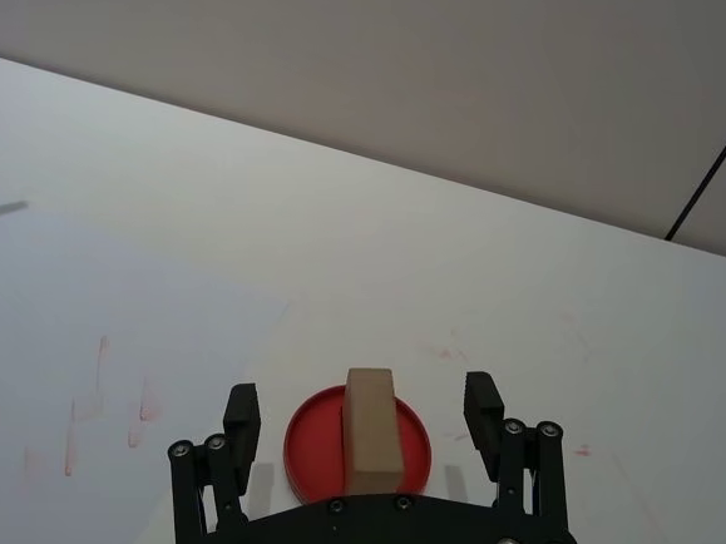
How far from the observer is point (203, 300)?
296mm

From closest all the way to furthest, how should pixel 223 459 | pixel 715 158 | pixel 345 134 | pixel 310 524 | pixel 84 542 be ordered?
pixel 310 524, pixel 223 459, pixel 84 542, pixel 715 158, pixel 345 134

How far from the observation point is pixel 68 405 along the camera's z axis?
0.764 feet

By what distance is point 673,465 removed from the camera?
255mm

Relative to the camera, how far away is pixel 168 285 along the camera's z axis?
11.80 inches

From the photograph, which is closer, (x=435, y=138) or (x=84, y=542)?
(x=84, y=542)

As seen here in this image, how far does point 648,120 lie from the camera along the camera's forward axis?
344 millimetres

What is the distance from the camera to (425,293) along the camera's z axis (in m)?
0.325

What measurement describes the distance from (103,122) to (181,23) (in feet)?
0.360

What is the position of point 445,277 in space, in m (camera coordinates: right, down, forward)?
(0.056, 0.004, 0.338)

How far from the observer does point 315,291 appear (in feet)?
1.037

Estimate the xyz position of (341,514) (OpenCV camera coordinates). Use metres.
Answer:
(-0.005, 0.054, 0.110)

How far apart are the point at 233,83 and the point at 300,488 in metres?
0.359

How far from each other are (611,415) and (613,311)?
0.276 feet

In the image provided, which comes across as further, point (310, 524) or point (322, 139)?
point (322, 139)

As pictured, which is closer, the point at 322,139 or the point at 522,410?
the point at 522,410

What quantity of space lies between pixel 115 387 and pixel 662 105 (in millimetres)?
379

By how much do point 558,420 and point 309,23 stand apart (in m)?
0.331

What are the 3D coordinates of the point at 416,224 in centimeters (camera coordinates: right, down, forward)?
(4.0, -3.5, 37.3)

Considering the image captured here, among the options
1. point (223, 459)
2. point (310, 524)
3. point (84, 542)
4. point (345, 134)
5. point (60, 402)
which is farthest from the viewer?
point (345, 134)

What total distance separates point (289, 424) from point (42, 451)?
0.360 ft

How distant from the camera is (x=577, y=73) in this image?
34.0 centimetres

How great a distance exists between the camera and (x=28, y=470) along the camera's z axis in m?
0.207
